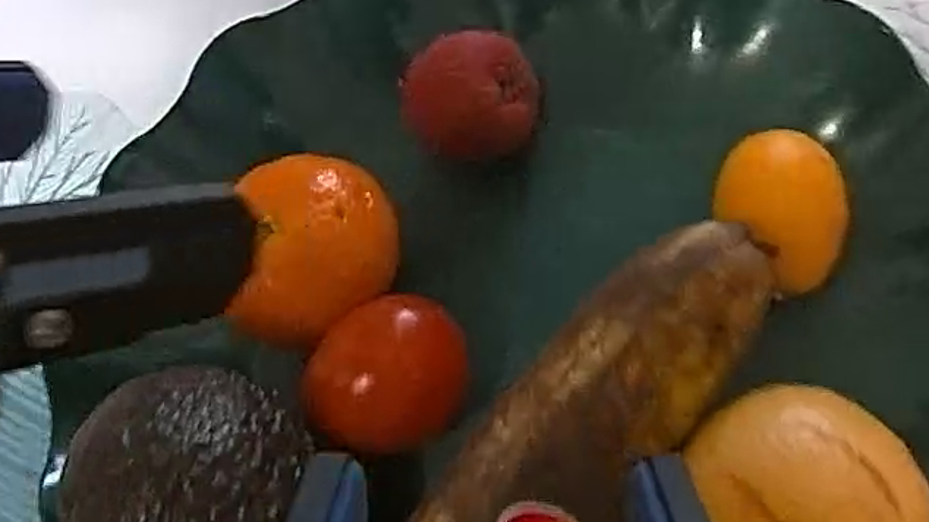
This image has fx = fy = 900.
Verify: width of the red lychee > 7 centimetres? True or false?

false

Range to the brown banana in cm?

16.5

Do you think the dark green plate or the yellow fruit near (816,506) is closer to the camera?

yellow fruit

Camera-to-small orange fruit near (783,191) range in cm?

18.5

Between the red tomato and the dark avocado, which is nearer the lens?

dark avocado

